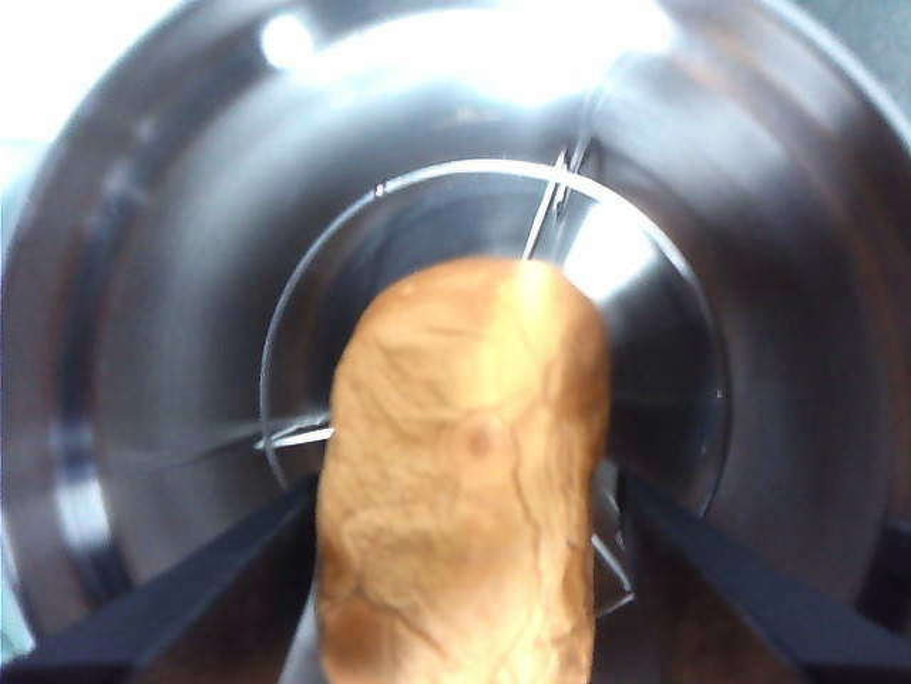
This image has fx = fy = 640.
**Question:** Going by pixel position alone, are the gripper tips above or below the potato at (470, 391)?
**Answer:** Below.

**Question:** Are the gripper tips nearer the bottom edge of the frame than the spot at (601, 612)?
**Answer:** No.

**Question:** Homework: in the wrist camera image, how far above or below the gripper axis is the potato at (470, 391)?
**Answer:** Up 1.2 in.

